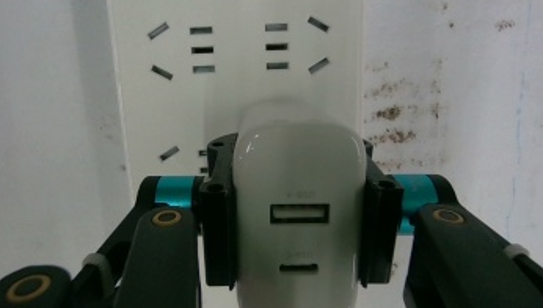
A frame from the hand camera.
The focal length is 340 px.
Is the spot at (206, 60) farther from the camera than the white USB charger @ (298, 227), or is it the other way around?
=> the spot at (206, 60)
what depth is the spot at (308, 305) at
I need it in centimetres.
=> 8.8 cm
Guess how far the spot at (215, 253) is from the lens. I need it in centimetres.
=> 8.1 cm
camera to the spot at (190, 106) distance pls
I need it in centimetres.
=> 11.8 cm
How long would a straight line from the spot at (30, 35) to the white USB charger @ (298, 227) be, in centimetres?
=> 13.5 cm
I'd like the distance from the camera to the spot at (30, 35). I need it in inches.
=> 5.2 in
